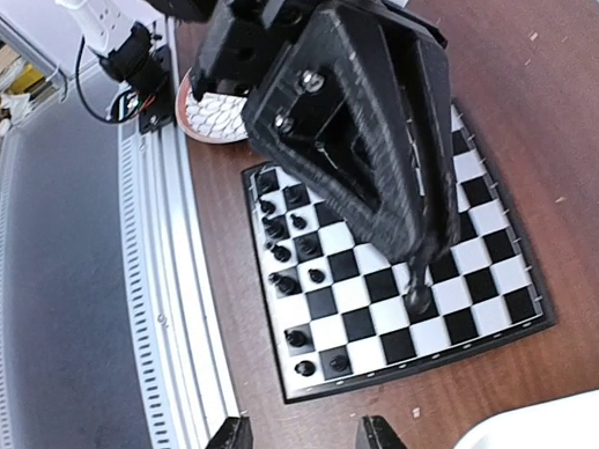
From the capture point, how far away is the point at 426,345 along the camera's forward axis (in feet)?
1.145

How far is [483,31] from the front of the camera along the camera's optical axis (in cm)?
46.8

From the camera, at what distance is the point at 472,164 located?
395mm

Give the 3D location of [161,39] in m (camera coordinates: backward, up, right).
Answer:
(-0.676, 0.359, -0.269)

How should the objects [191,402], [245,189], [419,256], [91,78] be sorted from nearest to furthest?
[419,256] < [191,402] < [245,189] < [91,78]

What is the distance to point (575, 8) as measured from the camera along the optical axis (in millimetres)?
436

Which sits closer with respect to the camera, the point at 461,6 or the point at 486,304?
the point at 486,304

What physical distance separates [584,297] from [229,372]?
0.392 meters

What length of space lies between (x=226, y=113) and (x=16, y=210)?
497 millimetres

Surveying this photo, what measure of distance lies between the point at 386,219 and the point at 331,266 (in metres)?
0.296

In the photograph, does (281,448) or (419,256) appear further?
(281,448)

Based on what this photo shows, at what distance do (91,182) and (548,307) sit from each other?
26.14 inches

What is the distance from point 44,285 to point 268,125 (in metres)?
0.596

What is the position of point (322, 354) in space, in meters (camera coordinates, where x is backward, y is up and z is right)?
(-0.376, -0.129, 0.022)

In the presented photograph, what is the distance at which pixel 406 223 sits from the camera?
10.7cm

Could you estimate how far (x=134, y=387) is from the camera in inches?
17.26

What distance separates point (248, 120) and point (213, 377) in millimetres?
351

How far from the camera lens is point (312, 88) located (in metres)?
0.122

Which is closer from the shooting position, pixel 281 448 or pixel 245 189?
pixel 281 448

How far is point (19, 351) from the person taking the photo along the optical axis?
0.524 metres

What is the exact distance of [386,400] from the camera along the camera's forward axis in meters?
0.356

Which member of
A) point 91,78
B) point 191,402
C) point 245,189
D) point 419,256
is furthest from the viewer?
point 91,78

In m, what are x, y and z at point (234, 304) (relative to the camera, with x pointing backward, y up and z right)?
(-0.441, -0.092, -0.075)
